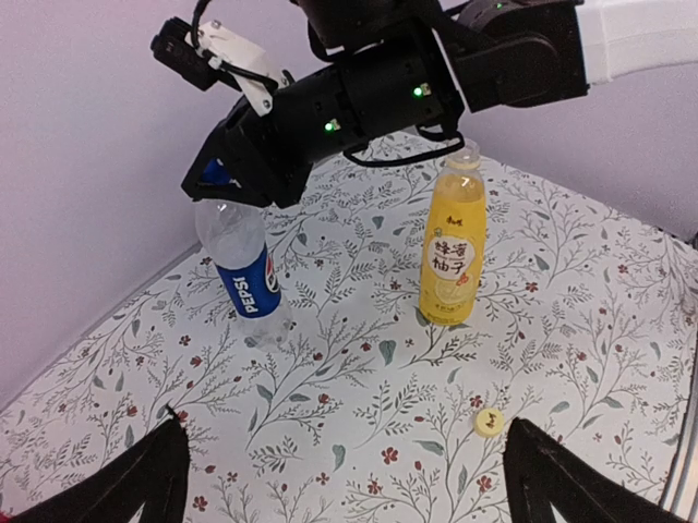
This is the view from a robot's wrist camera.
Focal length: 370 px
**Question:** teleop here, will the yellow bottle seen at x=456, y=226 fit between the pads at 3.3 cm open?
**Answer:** No

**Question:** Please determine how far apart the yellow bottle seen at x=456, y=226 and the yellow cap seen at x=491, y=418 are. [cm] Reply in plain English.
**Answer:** A string stretched from the yellow bottle seen at x=456, y=226 to the yellow cap seen at x=491, y=418 would measure 19.3 cm.

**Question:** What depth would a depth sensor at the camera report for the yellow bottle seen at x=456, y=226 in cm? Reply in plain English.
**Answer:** Judging by eye, the yellow bottle seen at x=456, y=226 is 32.1 cm from the camera.

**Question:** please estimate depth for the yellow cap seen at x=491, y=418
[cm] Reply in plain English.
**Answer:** The camera's distance to the yellow cap seen at x=491, y=418 comes out to 32.5 cm.

